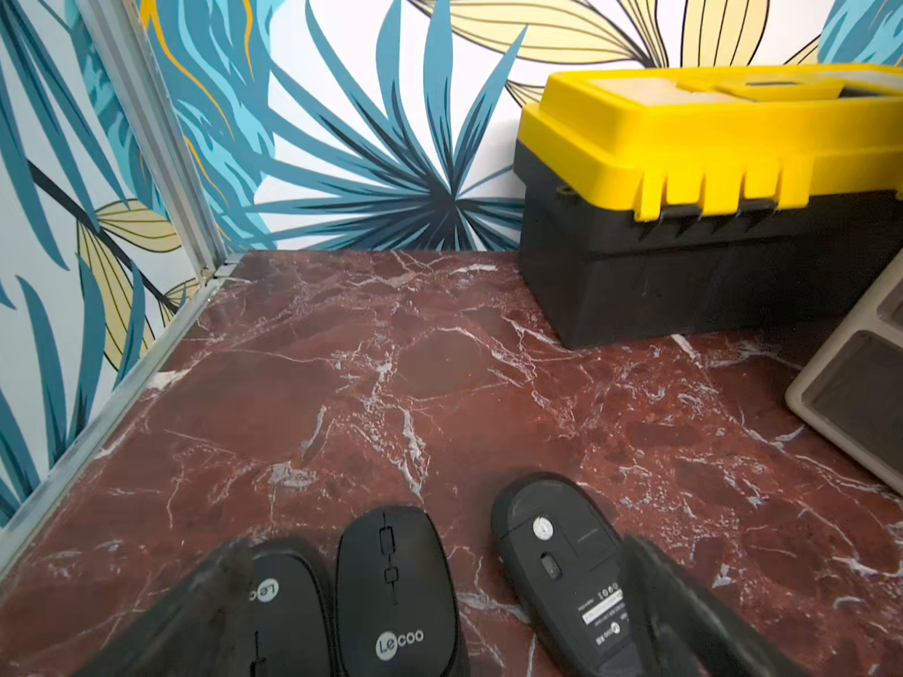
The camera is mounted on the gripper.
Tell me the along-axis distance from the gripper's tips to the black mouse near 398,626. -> about 0.034 m
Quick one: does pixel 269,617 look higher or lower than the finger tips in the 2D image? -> lower
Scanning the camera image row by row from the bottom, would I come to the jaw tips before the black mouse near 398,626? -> no
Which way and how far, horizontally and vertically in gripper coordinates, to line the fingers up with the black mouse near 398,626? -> left: 0.016 m, down: 0.097 m
